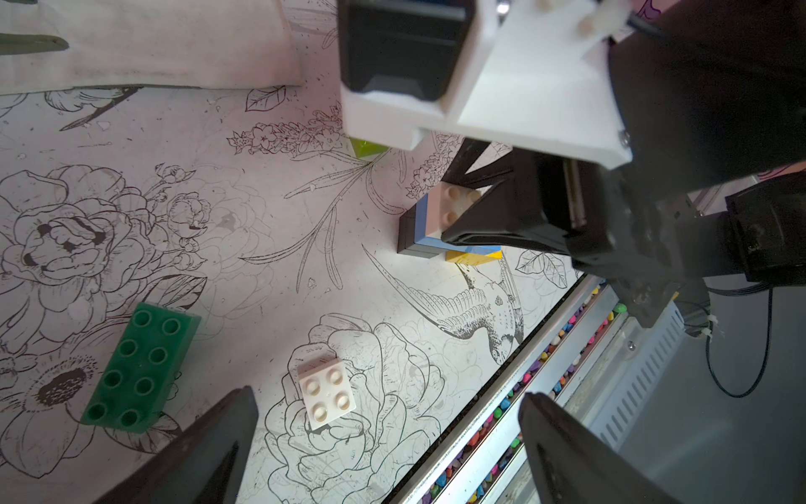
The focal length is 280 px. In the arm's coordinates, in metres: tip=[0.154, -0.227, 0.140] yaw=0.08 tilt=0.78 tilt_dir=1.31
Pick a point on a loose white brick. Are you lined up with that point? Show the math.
Loose white brick: at (327, 392)
Going straight down, the gripper lands at: (340, 366)
Offset right in the image ≈ -0.008 m
Offset up in the image ≈ -0.015 m
Image right, in the arm's axes = (cos(yaw), sin(yaw)) = (cos(0.08), sin(0.08)) = (0.997, 0.080)
Image up, in the arm's axes = (-sin(yaw), cos(yaw)) = (-0.080, 0.997)
Move = offset right × image right + offset up × image up = -0.008 × (0.997, 0.080) + (-0.015) × (-0.080, 0.997) = (-0.007, -0.016) m
Target = tip + move = (0.154, -0.227) + (-0.007, -0.016) = (0.147, -0.243) m
Length of the move = √((-0.007)² + (-0.016)²) = 0.017 m
Lined up (within 0.02 m)? 0.017 < 0.02, so yes
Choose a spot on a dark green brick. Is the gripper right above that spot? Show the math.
Dark green brick: at (140, 367)
Going straight down, the gripper lands at: (340, 366)
Offset right in the image ≈ -0.116 m
Offset up in the image ≈ 0.003 m
Image right, in the arm's axes = (cos(yaw), sin(yaw)) = (cos(0.08), sin(0.08)) = (0.997, 0.080)
Image up, in the arm's axes = (-sin(yaw), cos(yaw)) = (-0.080, 0.997)
Move = offset right × image right + offset up × image up = -0.116 × (0.997, 0.080) + 0.003 × (-0.080, 0.997) = (-0.116, -0.006) m
Target = tip + move = (0.154, -0.227) + (-0.116, -0.006) = (0.038, -0.233) m
Length of the move = √((-0.116)² + (-0.006)²) = 0.116 m
Lined up (within 0.02 m)? 0.116 ≥ 0.02, so no
